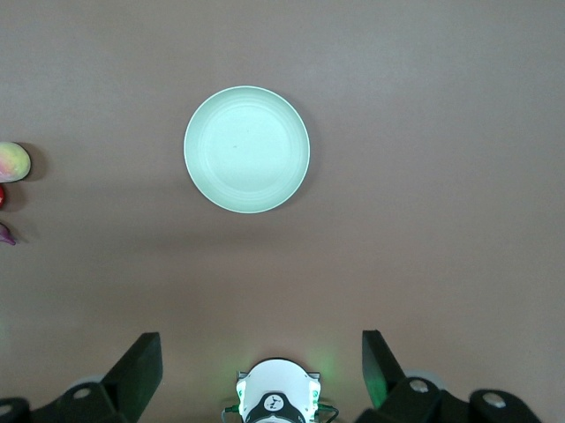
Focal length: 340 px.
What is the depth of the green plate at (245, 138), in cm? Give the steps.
Actual size ≈ 22.2 cm
Edge pixels: (247, 86), (247, 212)
Size in pixels = 212 - 86 = 126 px
Distance = focal length × actual size / size in pixels = 340 × 22.2 / 126 = 59.9 cm
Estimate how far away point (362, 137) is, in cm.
61.6
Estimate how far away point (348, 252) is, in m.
0.675
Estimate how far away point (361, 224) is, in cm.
65.9
